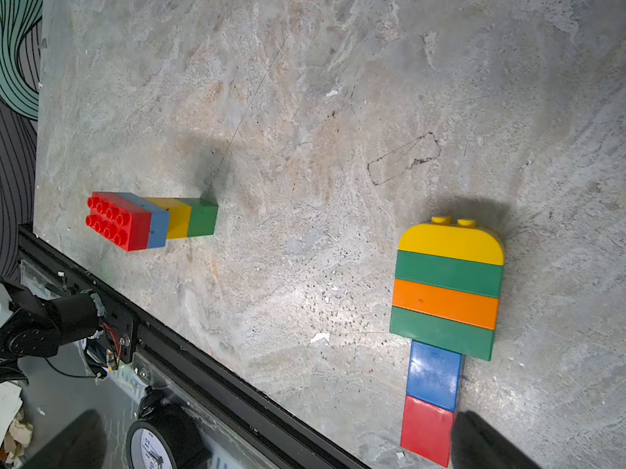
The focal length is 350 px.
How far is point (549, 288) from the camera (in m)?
0.225
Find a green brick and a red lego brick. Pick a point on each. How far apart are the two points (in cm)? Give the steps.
Green brick: pixel (455, 336), depth ≈ 22.9 cm
Red lego brick: pixel (427, 422), depth ≈ 24.3 cm
Difference across the image ≈ 6.1 cm
Depth difference = 24.3 − 22.9 = 1.4 cm
Total distance = √(difference across the image² + depth difference²) = √(6.1² + 1.4²) = 6.3 cm
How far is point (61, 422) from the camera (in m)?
0.646
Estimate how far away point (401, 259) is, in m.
0.246
